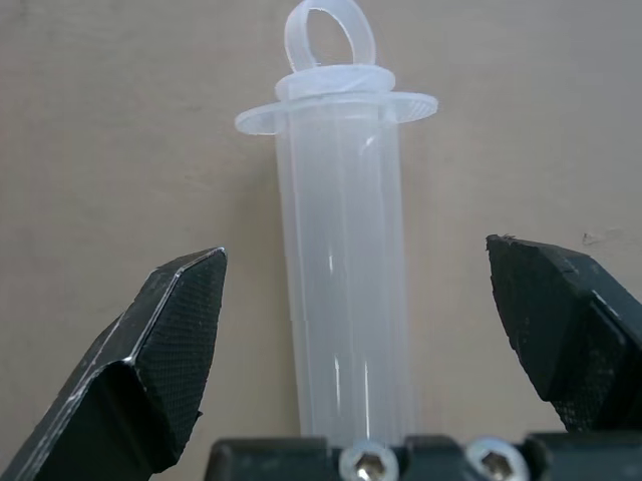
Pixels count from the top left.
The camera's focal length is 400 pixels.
Operator: what is distance of the surface at x=516, y=78 to the camera
(in millimetres) Number only.
Robot: 131
Operator: Checking: how far is the surface at x=100, y=205 from the surface at x=163, y=180? (in millimetres) Number only.
Robot: 25
Operator: Which is further into the scene, the surface at x=397, y=60 or the surface at x=94, y=360?
Robot: surface at x=397, y=60
Operator: Depth reading at the surface at x=163, y=180? (in millimetres) Number only.
Robot: 139
Operator: i need the depth for the surface at x=120, y=112
(in millimetres) Number only.
Robot: 139
Operator: I want to know how far the surface at x=100, y=205 is from the camera. (in millimetres) Number only.
Robot: 141
Operator: depth from camera for the surface at x=223, y=32
(in millimetres) Number only.
Robot: 135
